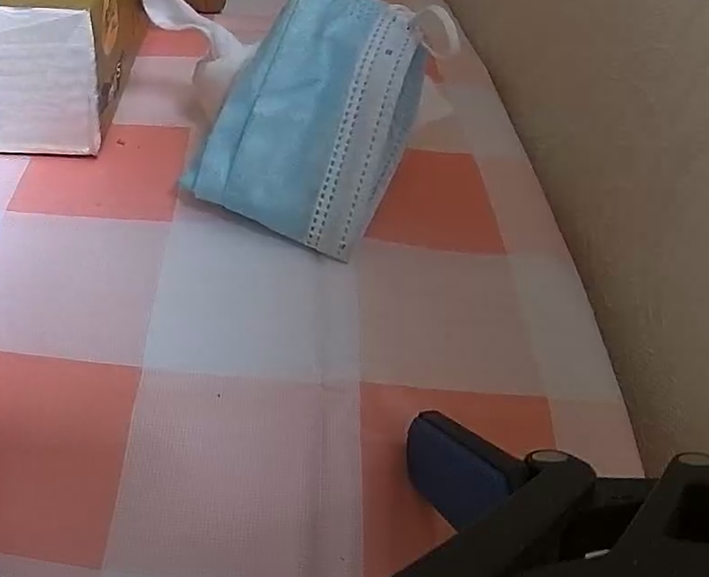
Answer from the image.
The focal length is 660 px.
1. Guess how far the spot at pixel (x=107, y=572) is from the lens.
4.9 inches
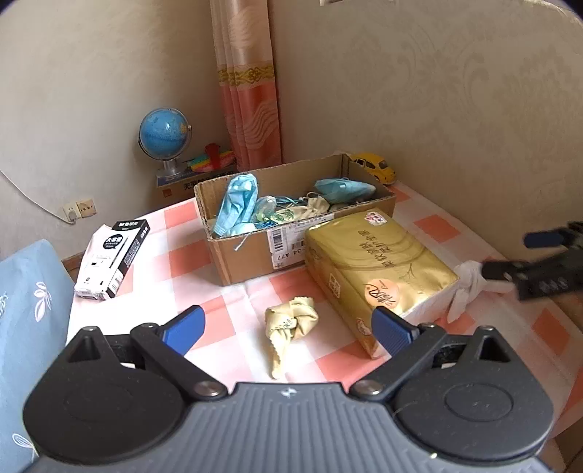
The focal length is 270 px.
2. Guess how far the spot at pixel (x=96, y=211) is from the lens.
42.2 inches
